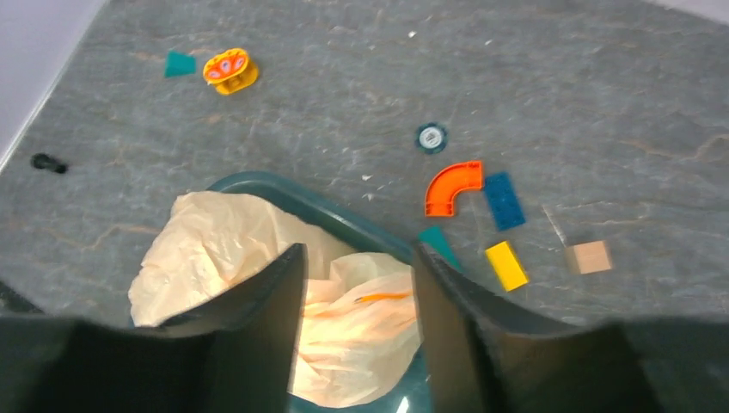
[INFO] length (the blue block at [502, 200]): 63 millimeters
